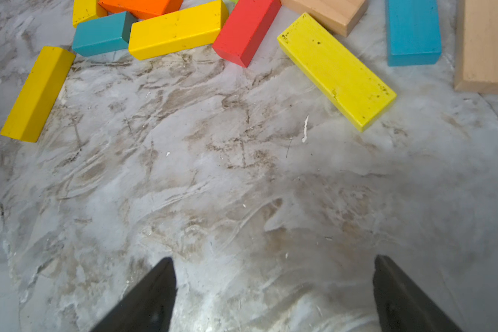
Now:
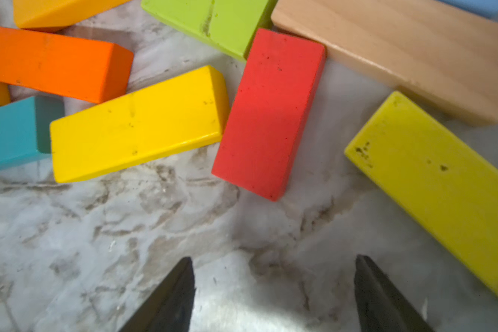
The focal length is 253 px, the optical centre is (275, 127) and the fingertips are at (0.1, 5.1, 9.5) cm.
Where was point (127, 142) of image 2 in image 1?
[172, 32]
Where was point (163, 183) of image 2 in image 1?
[184, 62]
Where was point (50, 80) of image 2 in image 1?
[136, 4]
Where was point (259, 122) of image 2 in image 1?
[240, 23]
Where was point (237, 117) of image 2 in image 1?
[229, 22]
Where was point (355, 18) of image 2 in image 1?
out of view
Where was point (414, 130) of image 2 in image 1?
[309, 27]
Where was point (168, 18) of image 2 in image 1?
out of view
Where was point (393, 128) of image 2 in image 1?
[300, 27]
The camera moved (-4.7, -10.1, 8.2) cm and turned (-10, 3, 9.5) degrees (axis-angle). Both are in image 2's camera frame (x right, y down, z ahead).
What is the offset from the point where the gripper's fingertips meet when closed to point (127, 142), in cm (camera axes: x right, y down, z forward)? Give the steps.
Match in image 1: (172, 32)
Lens distortion: small, but non-square pixels can throw off triangulation
Estimated depth: about 11.5 cm
Right of the camera = (x - centre x) * depth / focal length = (127 - 275) * 11.5 / 253 = -6.7 cm
Down from the camera = (y - centre y) * depth / focal length = (142 - 127) * 11.5 / 253 = 0.7 cm
From the fingertips = (right, down, depth) - fingertips = (-6.7, 0.7, 11.5) - (0.1, 5.1, 9.5) = (-6.8, -4.4, 2.0) cm
Between the fingers? no
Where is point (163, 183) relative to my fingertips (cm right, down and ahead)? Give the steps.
Match in image 1: (184, 62)
Lens distortion: small, but non-square pixels can throw off triangulation
Estimated depth: about 12.5 cm
Right of the camera: about -5.5 cm
Down from the camera: about 2.6 cm
From the fingertips = (right, down, depth) - fingertips = (-5.5, 2.6, 12.5) - (0.1, 5.1, 9.5) = (-5.6, -2.5, 3.0) cm
Between the fingers? no
